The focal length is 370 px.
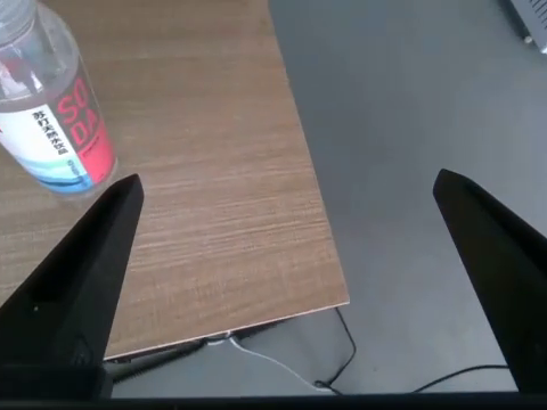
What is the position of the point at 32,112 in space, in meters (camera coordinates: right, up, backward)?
(-0.115, 0.044, -0.168)

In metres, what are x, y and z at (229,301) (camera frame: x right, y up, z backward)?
(-0.037, -0.078, -0.299)

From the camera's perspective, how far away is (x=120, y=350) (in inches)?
10.47

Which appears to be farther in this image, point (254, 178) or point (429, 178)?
point (429, 178)

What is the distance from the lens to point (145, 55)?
0.35 meters

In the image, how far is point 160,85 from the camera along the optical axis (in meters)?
0.35

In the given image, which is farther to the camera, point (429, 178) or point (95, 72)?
point (429, 178)

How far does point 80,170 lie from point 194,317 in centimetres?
13.9

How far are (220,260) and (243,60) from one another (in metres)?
0.21

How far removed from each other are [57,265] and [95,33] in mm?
347

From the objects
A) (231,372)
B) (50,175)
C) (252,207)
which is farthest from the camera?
(231,372)

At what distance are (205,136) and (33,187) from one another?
151 mm

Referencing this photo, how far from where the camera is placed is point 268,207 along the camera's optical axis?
33.3 centimetres

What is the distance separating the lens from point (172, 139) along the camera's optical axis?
33.2cm

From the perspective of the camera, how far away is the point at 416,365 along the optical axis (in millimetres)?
1054

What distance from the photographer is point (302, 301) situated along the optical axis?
1.021 ft

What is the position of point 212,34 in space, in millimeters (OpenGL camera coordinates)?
(-64, 178, -378)

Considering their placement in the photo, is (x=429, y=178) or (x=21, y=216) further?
(x=429, y=178)

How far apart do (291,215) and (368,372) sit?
85.0 cm

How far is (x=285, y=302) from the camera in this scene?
0.31m

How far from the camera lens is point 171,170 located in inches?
12.71

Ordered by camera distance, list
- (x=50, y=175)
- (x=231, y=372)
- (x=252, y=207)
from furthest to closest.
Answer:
1. (x=231, y=372)
2. (x=252, y=207)
3. (x=50, y=175)

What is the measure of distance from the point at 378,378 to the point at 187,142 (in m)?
0.94
